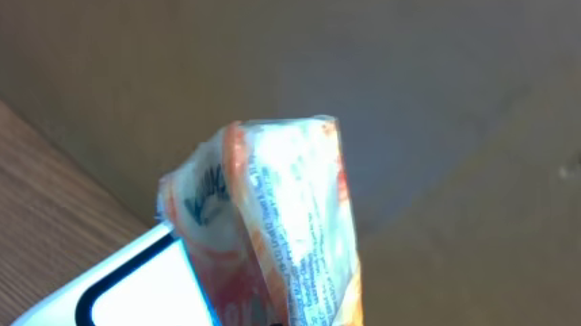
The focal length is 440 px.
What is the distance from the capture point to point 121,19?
29.2cm

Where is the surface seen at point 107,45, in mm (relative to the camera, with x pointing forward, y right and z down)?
(303, -120, -77)

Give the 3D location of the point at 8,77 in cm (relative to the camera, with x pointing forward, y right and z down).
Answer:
(35.3, -21.4, -6.4)

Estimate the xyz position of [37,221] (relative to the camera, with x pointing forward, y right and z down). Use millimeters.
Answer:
(285, -159, 37)

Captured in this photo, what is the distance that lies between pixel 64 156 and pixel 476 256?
29.2 cm

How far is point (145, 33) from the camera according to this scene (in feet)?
0.942

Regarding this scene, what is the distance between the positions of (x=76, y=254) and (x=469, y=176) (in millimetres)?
242

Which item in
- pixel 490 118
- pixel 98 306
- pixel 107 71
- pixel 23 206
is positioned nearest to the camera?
pixel 98 306

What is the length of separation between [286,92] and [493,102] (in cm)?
11.3

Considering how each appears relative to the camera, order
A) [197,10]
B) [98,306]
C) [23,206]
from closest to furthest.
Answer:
[98,306] → [197,10] → [23,206]

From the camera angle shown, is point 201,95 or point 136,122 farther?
point 136,122

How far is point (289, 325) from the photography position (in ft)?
0.272

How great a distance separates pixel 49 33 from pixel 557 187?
337 millimetres

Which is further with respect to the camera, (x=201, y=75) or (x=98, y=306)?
(x=201, y=75)

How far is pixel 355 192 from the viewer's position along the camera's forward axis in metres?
0.263

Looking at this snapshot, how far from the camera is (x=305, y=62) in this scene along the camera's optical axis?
249 millimetres

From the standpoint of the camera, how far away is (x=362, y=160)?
253mm

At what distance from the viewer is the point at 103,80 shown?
1.035ft

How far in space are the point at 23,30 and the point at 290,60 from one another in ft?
0.686

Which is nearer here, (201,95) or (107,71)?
(201,95)

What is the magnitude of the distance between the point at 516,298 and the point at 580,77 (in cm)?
12.9

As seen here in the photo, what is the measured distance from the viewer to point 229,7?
0.256m

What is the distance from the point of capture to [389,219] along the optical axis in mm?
260
